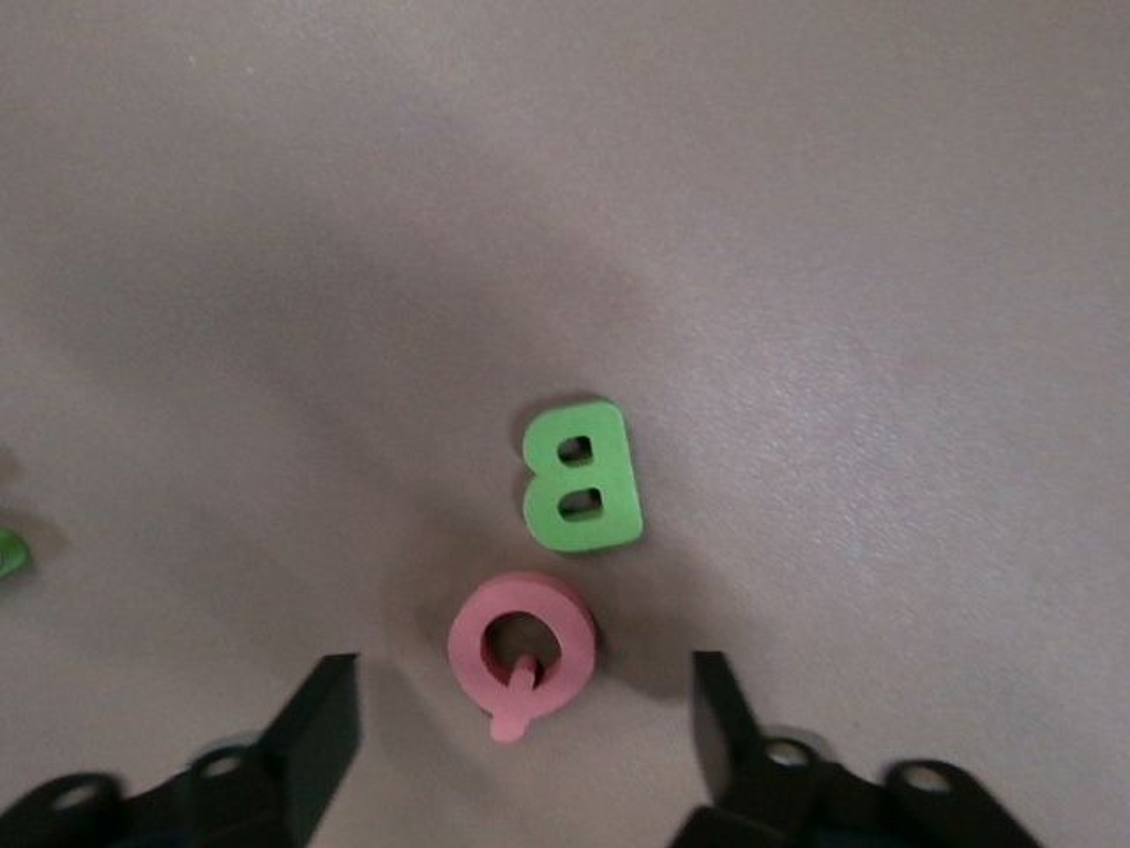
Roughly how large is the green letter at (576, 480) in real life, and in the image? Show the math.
Real span ≈ 3.1 cm
Edge pixels: (563, 408), (589, 548)
Apparent span = sqrt((589 - 563)^2 + (548 - 408)^2) = 142 px
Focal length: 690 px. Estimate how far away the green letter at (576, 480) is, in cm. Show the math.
Distance = focal length * real span / apparent span = 690 * 3.1 / 142 = 15.1 cm
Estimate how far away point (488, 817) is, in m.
0.167
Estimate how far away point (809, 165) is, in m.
0.146
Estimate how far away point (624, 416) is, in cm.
15.3
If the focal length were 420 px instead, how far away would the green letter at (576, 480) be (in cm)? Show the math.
Distance = focal length * real span / apparent span = 420 * 3.1 / 142 = 9.2 cm
